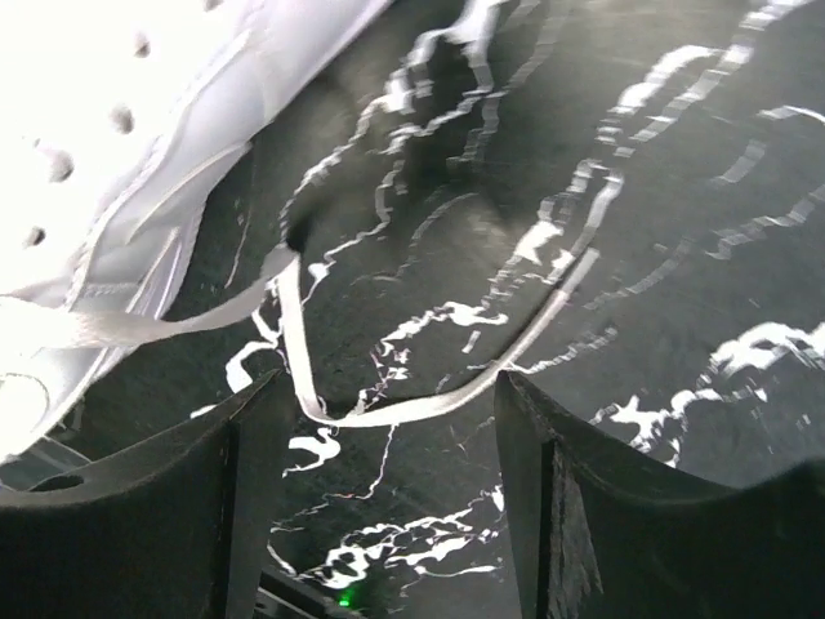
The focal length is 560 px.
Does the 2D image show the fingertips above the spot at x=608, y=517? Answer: yes
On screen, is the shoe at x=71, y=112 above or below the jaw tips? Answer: above
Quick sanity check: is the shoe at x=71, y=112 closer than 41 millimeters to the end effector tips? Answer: no
